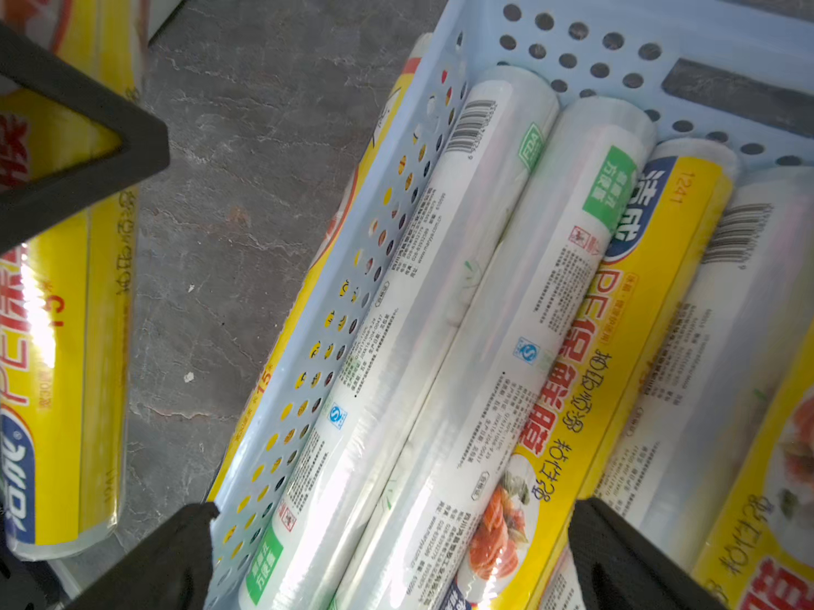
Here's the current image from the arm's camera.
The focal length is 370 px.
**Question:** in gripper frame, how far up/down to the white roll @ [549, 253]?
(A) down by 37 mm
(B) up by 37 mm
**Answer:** (B)

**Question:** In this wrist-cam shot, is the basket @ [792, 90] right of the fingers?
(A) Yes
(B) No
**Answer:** (A)

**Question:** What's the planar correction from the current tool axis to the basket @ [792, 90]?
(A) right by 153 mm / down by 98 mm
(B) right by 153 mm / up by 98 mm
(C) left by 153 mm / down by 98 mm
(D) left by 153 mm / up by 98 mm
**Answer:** (B)

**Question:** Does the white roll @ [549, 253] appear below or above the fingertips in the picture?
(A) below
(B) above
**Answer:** (B)

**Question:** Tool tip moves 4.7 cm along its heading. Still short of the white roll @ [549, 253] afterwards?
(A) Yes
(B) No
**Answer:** (A)

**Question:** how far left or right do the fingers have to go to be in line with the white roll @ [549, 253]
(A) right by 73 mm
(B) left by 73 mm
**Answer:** (A)

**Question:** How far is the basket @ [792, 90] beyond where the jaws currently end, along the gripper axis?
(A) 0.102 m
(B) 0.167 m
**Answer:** (A)

